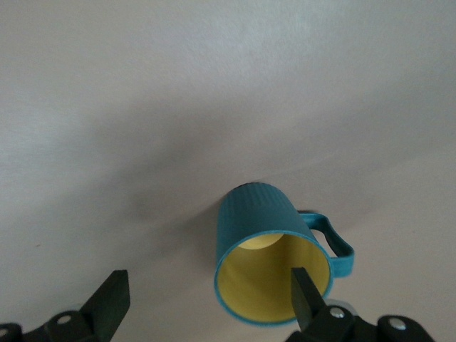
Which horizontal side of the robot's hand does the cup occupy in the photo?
right

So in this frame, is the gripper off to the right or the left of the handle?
left

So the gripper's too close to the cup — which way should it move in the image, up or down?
down

